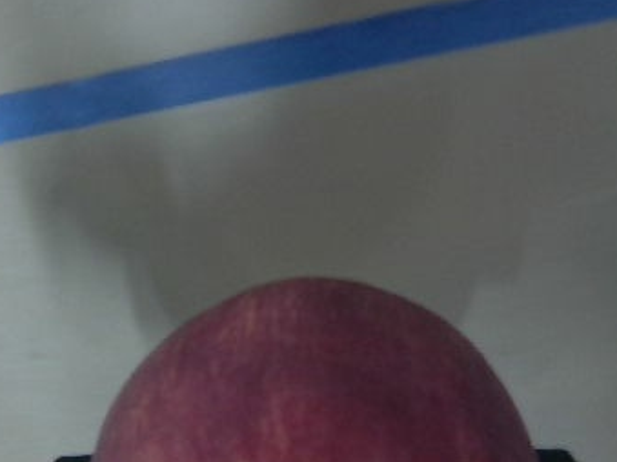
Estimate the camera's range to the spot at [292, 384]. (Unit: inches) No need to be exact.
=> About 5 in.
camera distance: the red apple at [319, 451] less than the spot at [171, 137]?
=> Yes.
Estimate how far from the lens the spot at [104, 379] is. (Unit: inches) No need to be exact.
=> About 8 in.
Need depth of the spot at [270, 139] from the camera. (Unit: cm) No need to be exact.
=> About 17 cm.
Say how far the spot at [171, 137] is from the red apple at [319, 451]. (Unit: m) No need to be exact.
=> About 0.08 m.
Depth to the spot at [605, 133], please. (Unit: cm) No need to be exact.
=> About 17 cm.
